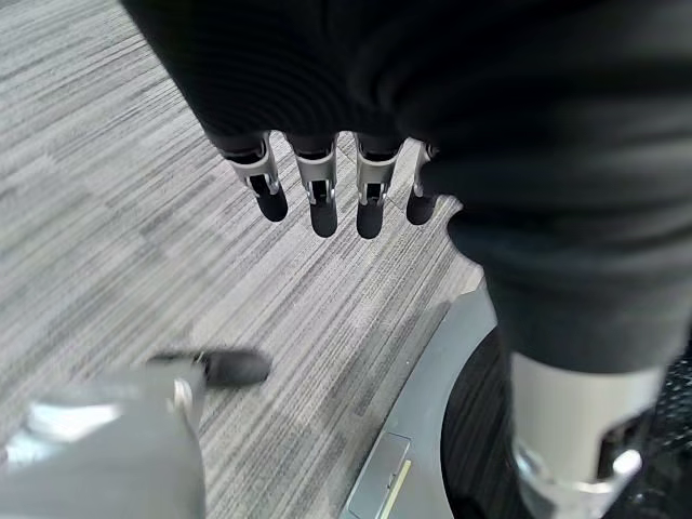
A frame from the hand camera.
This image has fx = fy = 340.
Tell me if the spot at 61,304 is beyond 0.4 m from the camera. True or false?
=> True.
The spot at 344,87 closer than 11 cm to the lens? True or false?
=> True.
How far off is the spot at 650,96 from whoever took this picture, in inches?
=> It's 1.5 in away.
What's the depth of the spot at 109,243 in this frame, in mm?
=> 542 mm.
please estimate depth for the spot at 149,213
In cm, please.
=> Estimated at 57.4 cm.
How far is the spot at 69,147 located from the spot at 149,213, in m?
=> roughly 0.163 m
